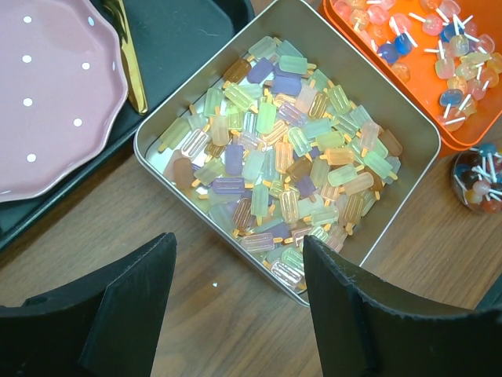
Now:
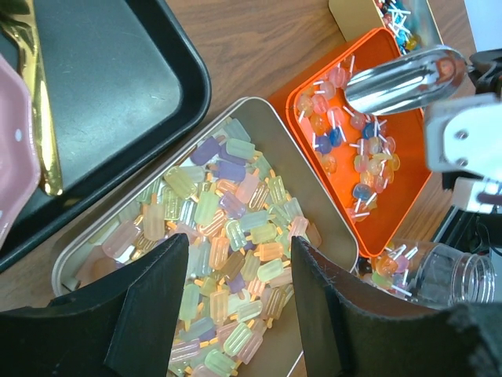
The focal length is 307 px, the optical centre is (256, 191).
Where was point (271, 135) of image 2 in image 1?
[316, 37]
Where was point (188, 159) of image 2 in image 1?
[245, 78]
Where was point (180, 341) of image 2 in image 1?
[253, 233]
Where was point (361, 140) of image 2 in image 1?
[439, 43]
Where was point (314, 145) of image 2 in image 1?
[377, 54]
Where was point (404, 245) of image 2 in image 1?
out of view
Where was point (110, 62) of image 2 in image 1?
[173, 14]
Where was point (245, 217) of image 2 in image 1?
[306, 124]
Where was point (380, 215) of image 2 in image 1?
[480, 118]
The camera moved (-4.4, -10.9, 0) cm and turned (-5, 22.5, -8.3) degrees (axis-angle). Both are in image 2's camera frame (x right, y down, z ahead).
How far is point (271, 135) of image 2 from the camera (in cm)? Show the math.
In image 1: (316, 37)
Lens distortion: small
With the camera's turn undone = (316, 37) rotated by (5, -22.5, 8.3) degrees = (219, 6)
Disparity in y = 6 − 135 = -129 px
Pixels from centre = 6 − 191 = -185 px
Depth = (focal length × move down − pixels from centre × move ahead) / disparity = (307 × (-10.9) − (-185) × 0) / (-129) = (-3346.3 − 0) / (-129) = -3346.3 / (-129) = 25.9 cm
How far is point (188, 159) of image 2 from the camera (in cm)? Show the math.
In image 1: (245, 78)
Lens distortion: small
With the camera's turn undone = (245, 78) rotated by (5, -22.5, 8.3) degrees = (135, 25)
Disparity in y = 25 − 159 = -134 px
Pixels from centre = 25 − 191 = -166 px
Depth = (focal length × move down − pixels from centre × move ahead) / disparity = (307 × (-10.9) − (-166) × 0) / (-134) = (-3346.3 − 0) / (-134) = -3346.3 / (-134) = 25.0 cm
